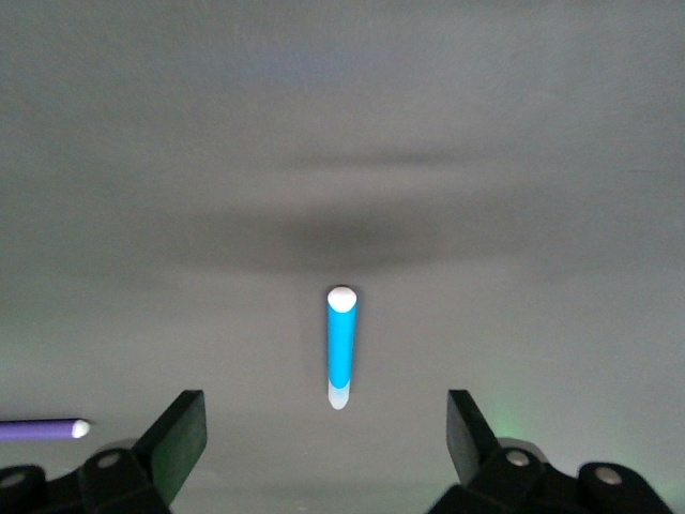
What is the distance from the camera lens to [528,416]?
1.136ft

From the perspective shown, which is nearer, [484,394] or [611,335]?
[611,335]

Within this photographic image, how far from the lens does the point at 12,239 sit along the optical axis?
20.0 centimetres

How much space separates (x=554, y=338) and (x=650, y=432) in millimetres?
208

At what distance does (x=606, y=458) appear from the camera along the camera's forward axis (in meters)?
0.421

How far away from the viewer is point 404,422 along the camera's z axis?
0.358 meters

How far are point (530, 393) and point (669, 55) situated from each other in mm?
251

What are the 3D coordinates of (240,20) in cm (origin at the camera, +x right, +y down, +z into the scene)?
(-3.3, -7.5, 13.0)

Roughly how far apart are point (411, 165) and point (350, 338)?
11.8 centimetres

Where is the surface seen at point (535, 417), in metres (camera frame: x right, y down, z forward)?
(0.161, 0.134, 0.348)

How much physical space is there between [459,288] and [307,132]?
121mm

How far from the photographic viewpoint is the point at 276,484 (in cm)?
49.2

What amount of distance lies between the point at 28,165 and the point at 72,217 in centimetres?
2.9

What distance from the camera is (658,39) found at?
0.435 feet

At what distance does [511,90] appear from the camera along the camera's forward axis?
0.145m

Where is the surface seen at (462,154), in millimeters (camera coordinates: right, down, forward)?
(47, -41, 164)

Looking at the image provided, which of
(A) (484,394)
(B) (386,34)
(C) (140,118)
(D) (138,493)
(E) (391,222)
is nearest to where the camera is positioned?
(D) (138,493)

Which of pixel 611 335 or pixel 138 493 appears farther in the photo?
pixel 611 335

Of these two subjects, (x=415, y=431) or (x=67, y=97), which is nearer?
(x=67, y=97)

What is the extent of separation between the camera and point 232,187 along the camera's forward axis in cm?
17.7

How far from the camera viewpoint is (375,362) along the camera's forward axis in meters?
0.283

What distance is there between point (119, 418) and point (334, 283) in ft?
0.864

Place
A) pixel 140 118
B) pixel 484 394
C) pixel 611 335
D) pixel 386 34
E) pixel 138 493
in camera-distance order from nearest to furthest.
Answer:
pixel 138 493, pixel 386 34, pixel 140 118, pixel 611 335, pixel 484 394
